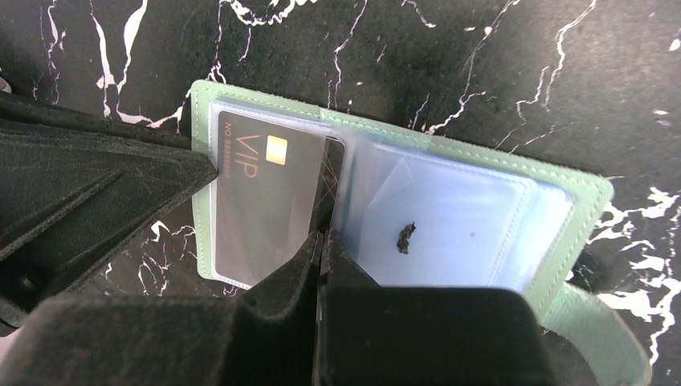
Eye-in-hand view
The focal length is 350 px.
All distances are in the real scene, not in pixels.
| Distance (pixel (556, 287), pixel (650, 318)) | 3.3 centimetres |
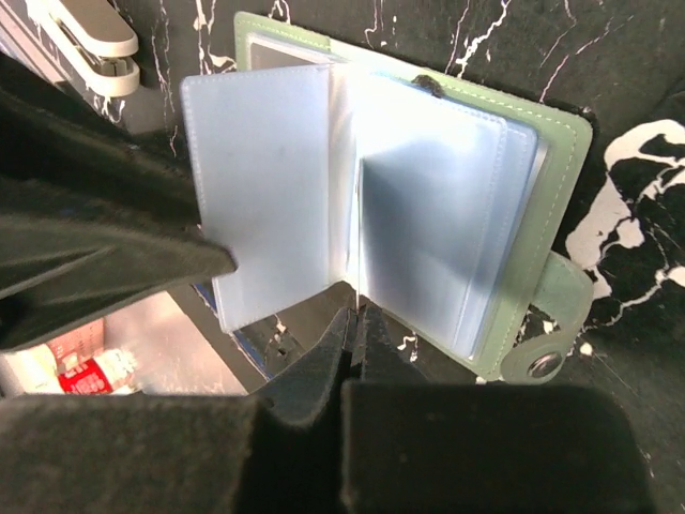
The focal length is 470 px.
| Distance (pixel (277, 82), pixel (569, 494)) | 14.5 centimetres |
